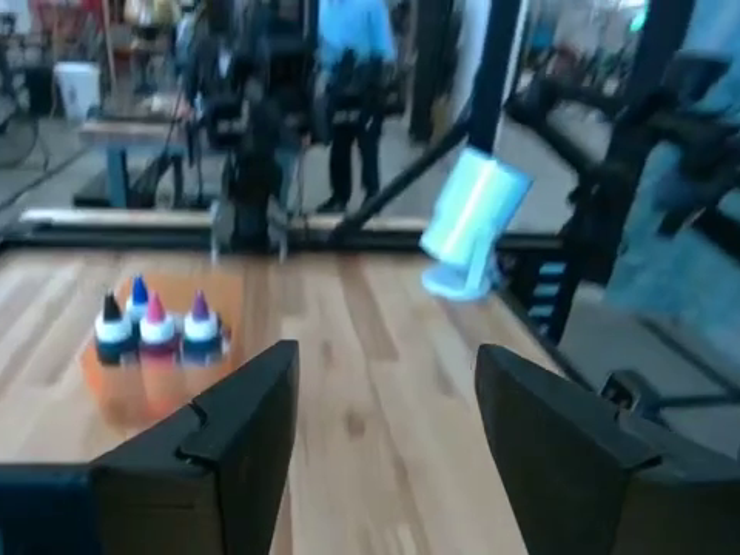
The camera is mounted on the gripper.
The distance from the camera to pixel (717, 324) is 260.1 cm.
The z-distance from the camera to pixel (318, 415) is 47.7 cm.
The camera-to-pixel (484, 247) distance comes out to 71.7 cm.
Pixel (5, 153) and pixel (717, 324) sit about 475.2 cm from each other.
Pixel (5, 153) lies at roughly 359.4 cm from the camera.
